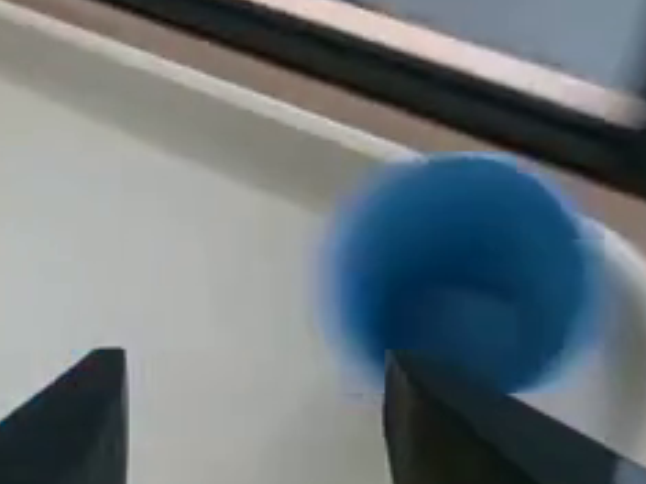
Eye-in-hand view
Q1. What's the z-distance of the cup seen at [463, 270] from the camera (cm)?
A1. Approximately 36.0 cm.

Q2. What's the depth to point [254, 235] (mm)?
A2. About 420 mm from the camera.

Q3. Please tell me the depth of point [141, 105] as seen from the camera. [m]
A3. Roughly 0.439 m.

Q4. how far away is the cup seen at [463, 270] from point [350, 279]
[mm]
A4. Best guess: 81 mm.

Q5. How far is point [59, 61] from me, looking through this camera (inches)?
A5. The depth is 17.6 in.

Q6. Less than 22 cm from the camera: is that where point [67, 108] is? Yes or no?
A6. No

